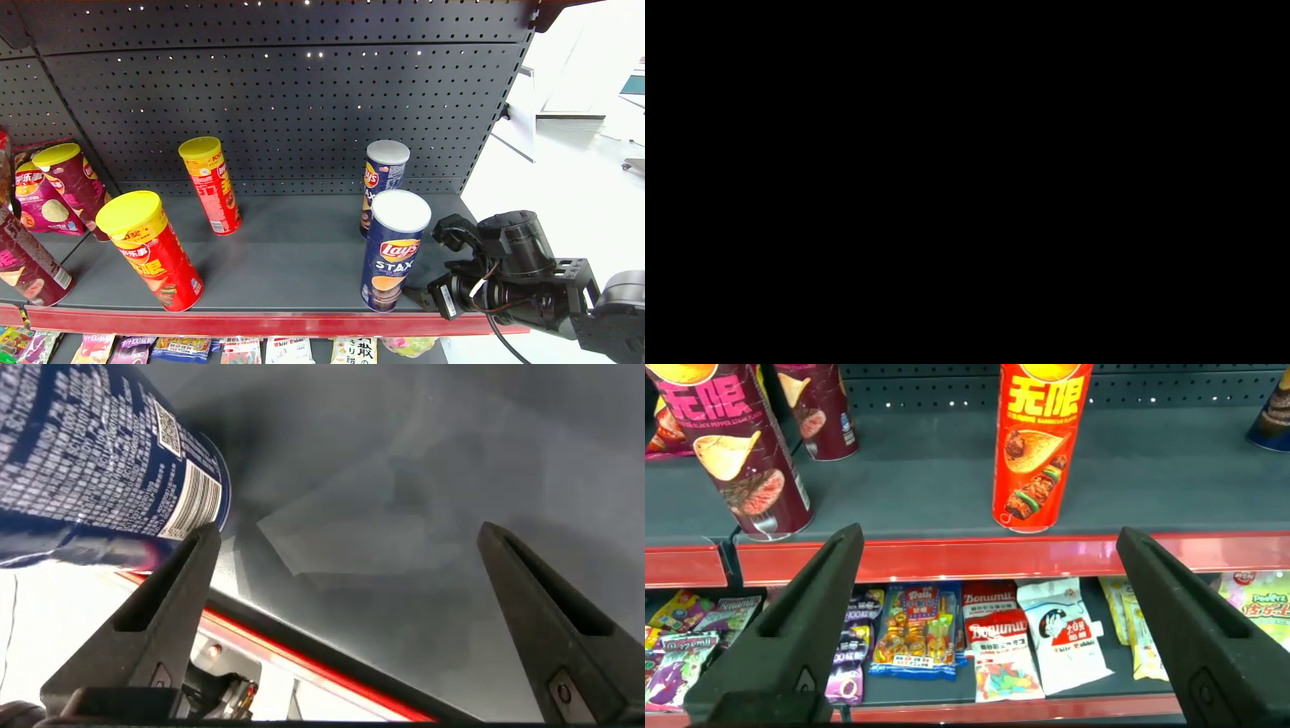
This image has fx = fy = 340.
Q: Find which of the point at [630, 571] and the point at [634, 663] lies farther from the camera.
A: point at [630, 571]
Q: Is the point at [405, 599] nearer the camera than the blue can at [97, 454], or is it the reverse?
A: blue can at [97, 454]
Q: How far does the point at [550, 628] lie from the point of view of this shot, in inches?
A: 3.3
